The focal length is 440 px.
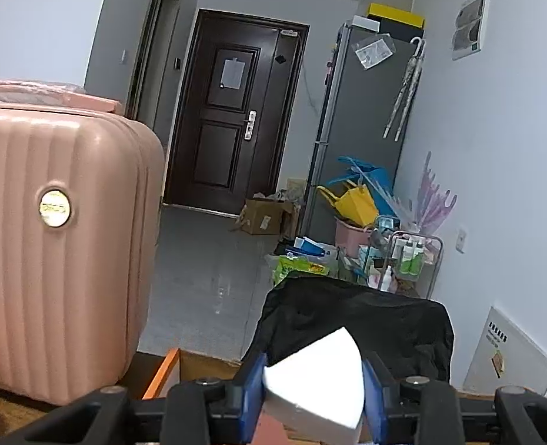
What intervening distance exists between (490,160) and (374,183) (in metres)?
0.725

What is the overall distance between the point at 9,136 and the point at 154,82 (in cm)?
370.5

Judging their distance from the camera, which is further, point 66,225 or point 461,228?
point 461,228

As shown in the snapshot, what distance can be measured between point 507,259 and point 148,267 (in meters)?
1.254

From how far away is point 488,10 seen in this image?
168.1cm

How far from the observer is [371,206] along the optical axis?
2.423 meters

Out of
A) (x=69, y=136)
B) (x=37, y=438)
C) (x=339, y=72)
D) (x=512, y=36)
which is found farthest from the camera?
(x=339, y=72)

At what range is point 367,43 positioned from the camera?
8.697 feet

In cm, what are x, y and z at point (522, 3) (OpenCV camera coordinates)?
(94.3, -88.2, 136.8)

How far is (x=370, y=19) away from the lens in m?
2.644

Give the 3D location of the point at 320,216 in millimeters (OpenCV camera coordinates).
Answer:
(309, -41, 2881)

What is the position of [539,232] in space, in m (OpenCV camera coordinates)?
(0.786, 0.020, 1.140)

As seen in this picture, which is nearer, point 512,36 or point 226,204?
point 512,36

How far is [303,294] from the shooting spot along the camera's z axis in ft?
3.634

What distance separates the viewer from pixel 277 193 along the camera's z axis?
4591mm

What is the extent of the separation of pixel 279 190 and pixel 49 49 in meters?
2.880

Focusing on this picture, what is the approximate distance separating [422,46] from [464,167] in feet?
4.188

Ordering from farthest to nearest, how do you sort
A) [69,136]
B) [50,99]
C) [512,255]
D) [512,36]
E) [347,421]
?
1. [512,36]
2. [512,255]
3. [50,99]
4. [69,136]
5. [347,421]

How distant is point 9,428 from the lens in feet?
0.904

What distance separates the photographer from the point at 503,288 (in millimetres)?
1284

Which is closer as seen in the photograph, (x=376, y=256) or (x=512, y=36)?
(x=512, y=36)

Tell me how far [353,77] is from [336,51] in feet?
0.795

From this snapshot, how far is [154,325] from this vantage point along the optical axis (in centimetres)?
213.1
